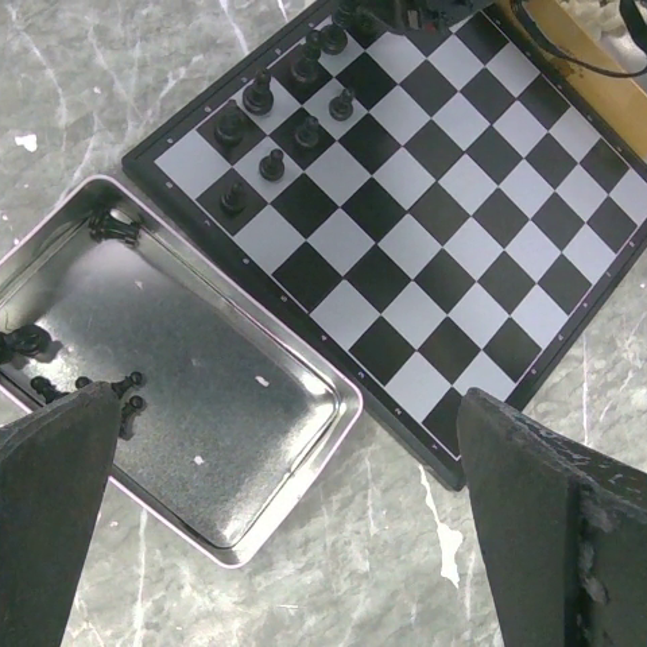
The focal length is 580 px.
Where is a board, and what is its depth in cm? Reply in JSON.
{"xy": [440, 241], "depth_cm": 37.8}
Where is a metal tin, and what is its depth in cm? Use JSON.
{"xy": [250, 417], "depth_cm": 34.7}
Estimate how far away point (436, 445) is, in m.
0.356
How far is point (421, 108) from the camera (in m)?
0.392
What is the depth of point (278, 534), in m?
0.341
